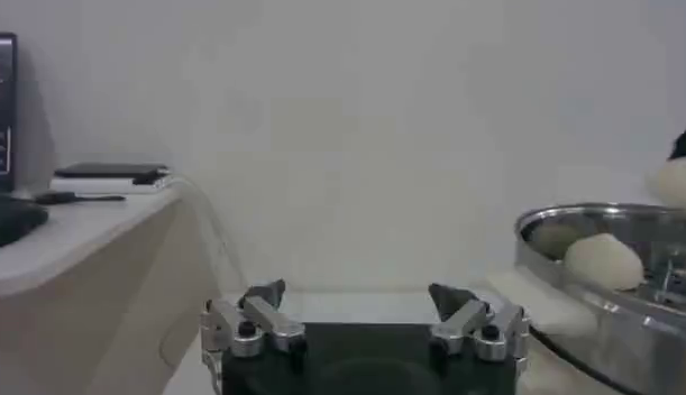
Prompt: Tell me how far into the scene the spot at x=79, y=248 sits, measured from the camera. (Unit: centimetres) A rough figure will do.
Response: about 38 centimetres

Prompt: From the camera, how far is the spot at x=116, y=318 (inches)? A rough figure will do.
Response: about 28 inches

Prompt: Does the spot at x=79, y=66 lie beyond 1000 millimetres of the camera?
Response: no

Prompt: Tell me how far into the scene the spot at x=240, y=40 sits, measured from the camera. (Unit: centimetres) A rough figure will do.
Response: about 59 centimetres

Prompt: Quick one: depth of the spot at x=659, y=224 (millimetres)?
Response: about 432 millimetres

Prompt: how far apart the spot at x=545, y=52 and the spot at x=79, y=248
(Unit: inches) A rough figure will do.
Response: about 27 inches

